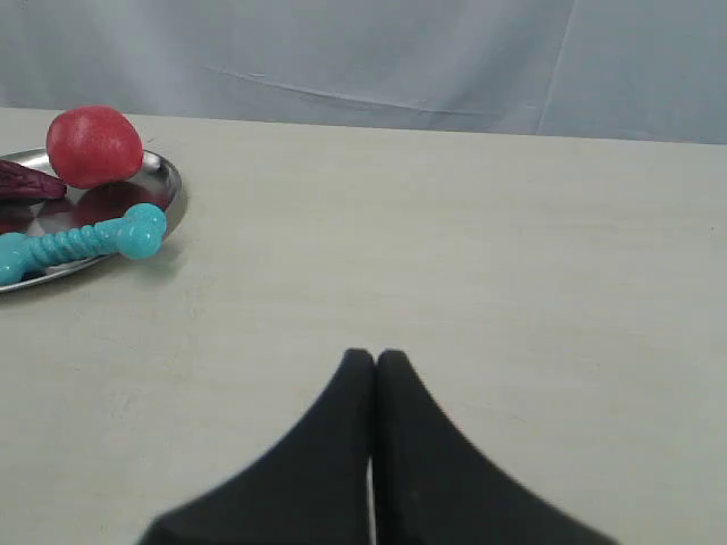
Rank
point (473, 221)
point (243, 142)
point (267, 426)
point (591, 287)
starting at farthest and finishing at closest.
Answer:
point (243, 142)
point (473, 221)
point (591, 287)
point (267, 426)

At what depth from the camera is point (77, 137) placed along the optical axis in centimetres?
51.2

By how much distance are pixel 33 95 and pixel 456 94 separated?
32.55 inches

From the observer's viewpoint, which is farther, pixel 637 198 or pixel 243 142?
pixel 243 142

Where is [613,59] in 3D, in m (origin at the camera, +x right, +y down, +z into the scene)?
(0.419, -0.318, 0.941)

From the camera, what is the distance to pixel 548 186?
1.810 ft

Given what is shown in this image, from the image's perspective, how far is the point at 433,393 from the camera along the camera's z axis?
34.0 cm

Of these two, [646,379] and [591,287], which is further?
[591,287]

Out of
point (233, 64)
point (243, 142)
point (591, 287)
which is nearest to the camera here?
point (591, 287)

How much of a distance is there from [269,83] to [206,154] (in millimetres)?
499

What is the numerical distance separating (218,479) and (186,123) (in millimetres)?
523

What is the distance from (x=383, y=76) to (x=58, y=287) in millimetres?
752

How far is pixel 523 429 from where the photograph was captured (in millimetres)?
318

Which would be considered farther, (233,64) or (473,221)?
(233,64)

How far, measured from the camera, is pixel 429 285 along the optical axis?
427 millimetres

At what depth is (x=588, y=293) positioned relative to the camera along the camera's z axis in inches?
16.39

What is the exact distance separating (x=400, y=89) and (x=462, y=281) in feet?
2.295

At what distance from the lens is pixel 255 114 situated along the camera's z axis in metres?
1.120

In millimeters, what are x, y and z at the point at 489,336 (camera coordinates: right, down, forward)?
(86, 59, 380)

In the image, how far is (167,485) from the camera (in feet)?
0.963

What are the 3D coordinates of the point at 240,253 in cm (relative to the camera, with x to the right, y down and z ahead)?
(-10.2, 0.3, 46.8)

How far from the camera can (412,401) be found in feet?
0.306

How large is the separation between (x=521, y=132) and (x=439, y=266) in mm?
692
